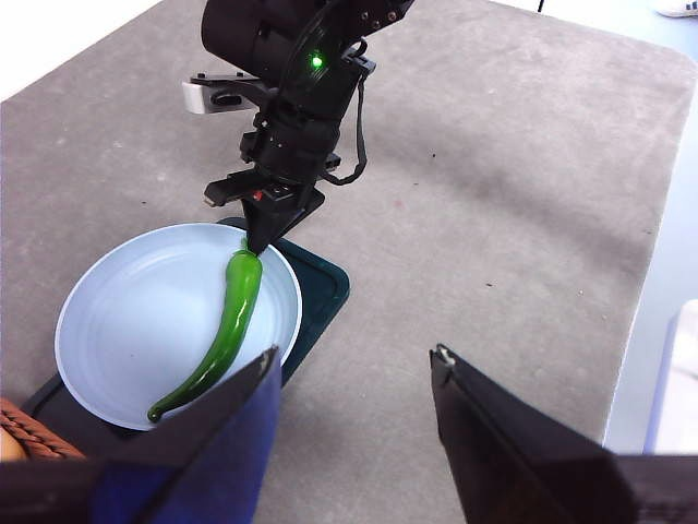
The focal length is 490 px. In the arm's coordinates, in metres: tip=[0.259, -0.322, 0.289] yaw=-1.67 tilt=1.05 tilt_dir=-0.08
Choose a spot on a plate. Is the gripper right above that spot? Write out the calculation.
Plate: pixel (143, 317)
Where the gripper would land: below the image
Gap right in the image ≈ -0.192 m
Gap up in the image ≈ 0.174 m
Image right, in the arm's axes = (cos(yaw), sin(yaw)) = (cos(-1.67), sin(-1.67)) = (-0.099, -0.995)
Image up, in the arm's axes = (-sin(yaw), cos(yaw)) = (0.995, -0.099)
Move = gap right × image right + gap up × image up = -0.192 × (-0.099, -0.995) + 0.174 × (0.995, -0.099) = (0.192, 0.174) m
Target = tip + move = (0.259, -0.322) + (0.192, 0.174) = (0.451, -0.148) m
Length of the move = √(0.192² + 0.174²) = 0.259 m
Lined up (within 0.02 m)? 0.259 ≥ 0.02, so no
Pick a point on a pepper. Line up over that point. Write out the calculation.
Pepper: pixel (226, 334)
Where the gripper would land: below the image
Gap right in the image ≈ -0.116 m
Gap up in the image ≈ 0.151 m
Image right, in the arm's axes = (cos(yaw), sin(yaw)) = (cos(-1.67), sin(-1.67)) = (-0.099, -0.995)
Image up, in the arm's axes = (-sin(yaw), cos(yaw)) = (0.995, -0.099)
Move = gap right × image right + gap up × image up = -0.116 × (-0.099, -0.995) + 0.151 × (0.995, -0.099) = (0.162, 0.100) m
Target = tip + move = (0.259, -0.322) + (0.162, 0.100) = (0.421, -0.222) m
Length of the move = √(0.162² + 0.100²) = 0.190 m
Lined up already (within 0.02 m)? 0.190 ≥ 0.02, so no
